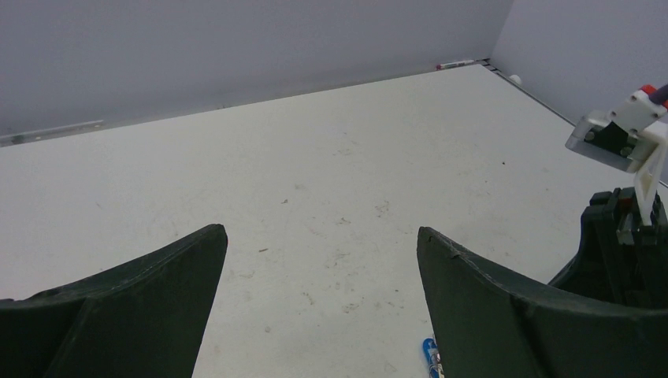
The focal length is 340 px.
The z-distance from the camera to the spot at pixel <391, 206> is 0.538 m.
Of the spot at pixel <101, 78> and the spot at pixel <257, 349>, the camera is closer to the spot at pixel <257, 349>.
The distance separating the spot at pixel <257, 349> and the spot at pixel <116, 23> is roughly 0.552 m.
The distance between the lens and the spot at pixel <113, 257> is 0.441 m.
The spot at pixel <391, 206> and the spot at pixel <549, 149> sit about 0.379 m from each other.
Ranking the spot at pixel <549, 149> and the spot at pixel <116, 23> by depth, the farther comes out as the spot at pixel <549, 149>.
